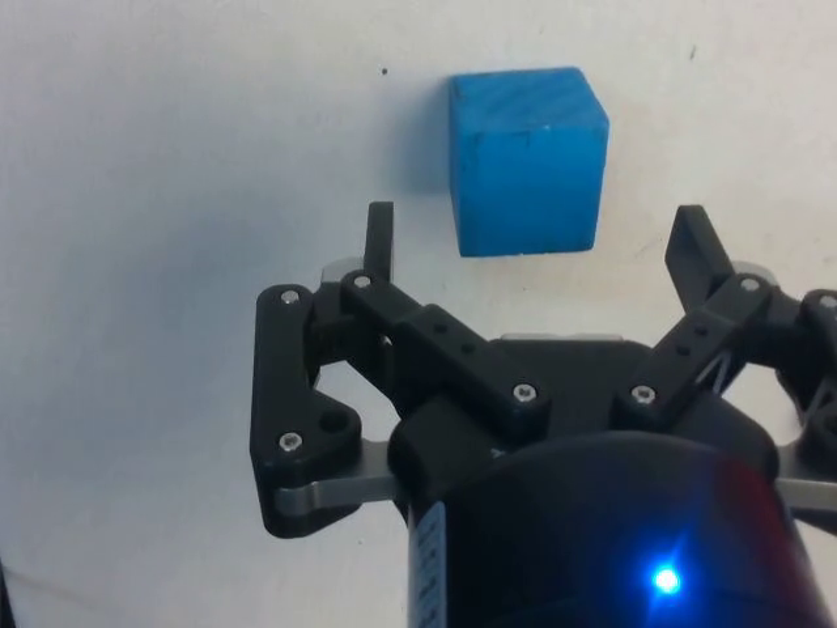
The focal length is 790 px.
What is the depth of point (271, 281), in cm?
36.7
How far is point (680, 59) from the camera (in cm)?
30.8
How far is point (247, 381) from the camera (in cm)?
40.4
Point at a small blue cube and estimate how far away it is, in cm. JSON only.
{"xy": [530, 130], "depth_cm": 26.7}
